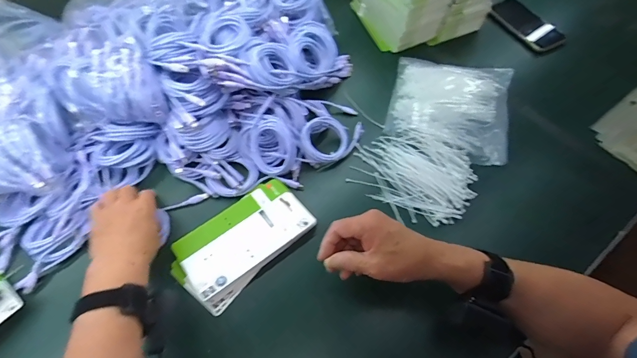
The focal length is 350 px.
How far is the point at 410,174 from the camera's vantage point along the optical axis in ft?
1.816

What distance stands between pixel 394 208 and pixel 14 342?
1.840 feet

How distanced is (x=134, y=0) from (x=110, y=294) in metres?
0.553

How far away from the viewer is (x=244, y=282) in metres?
0.486

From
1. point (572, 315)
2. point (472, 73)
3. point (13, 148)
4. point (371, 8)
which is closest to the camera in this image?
point (572, 315)

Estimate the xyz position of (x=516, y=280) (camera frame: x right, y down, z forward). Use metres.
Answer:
(0.223, 0.114, 0.394)

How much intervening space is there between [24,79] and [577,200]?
894mm

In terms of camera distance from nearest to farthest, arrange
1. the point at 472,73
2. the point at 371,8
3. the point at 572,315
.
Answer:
the point at 572,315
the point at 472,73
the point at 371,8

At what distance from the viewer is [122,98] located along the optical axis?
0.529 metres

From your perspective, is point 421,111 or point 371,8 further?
point 371,8

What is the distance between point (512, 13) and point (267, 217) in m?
0.641

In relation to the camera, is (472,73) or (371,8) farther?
(371,8)

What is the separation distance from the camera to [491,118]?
0.584 m

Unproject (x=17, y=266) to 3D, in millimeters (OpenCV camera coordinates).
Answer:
(-441, 127, 513)

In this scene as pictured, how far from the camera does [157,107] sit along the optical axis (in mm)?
542

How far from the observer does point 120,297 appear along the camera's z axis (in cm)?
37.1

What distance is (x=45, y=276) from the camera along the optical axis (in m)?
0.510

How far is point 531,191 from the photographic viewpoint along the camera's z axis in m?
0.603

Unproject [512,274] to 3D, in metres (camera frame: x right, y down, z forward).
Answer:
(0.217, 0.107, 0.391)

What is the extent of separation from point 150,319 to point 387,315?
0.291 meters

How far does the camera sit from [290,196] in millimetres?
541

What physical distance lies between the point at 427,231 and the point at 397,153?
137mm

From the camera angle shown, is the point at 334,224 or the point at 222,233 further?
the point at 222,233
